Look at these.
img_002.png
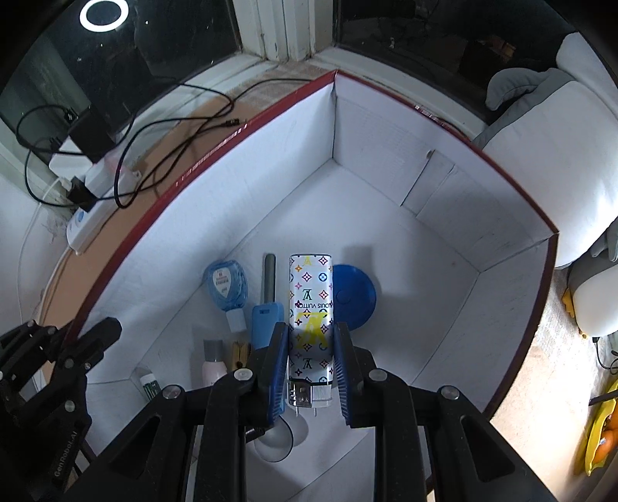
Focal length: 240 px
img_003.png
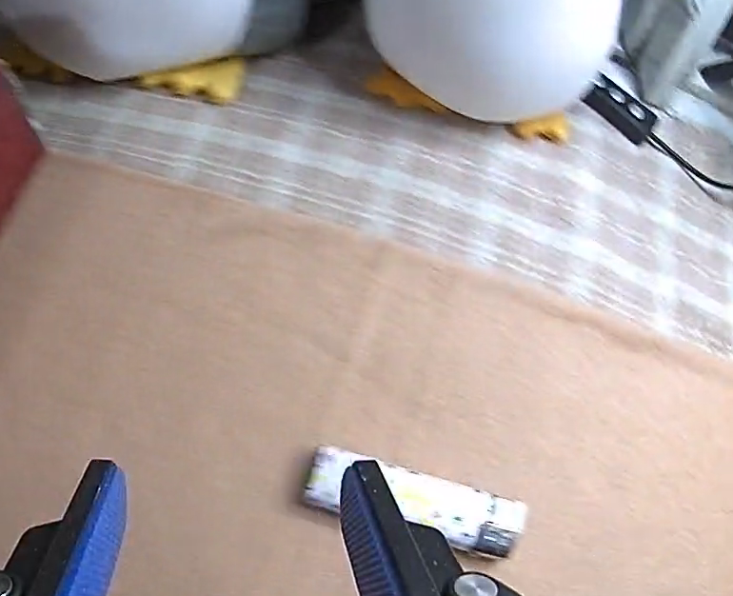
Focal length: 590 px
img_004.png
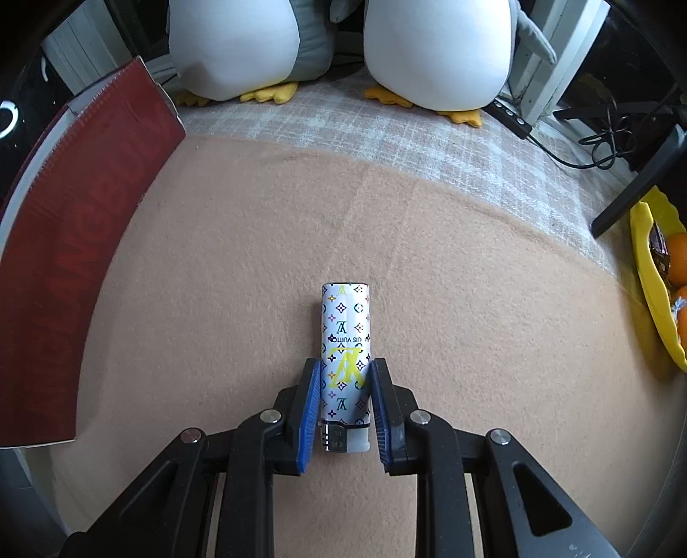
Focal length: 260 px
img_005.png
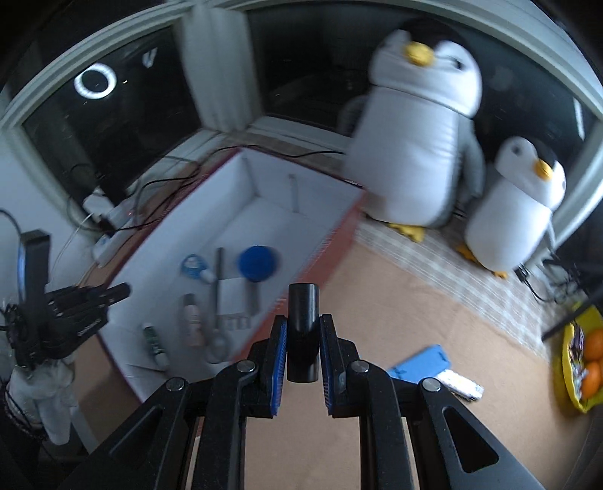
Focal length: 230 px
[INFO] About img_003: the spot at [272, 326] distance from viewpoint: 23.7 centimeters
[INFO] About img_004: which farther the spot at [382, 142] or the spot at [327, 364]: the spot at [382, 142]
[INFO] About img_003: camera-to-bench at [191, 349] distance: 23.0 centimeters
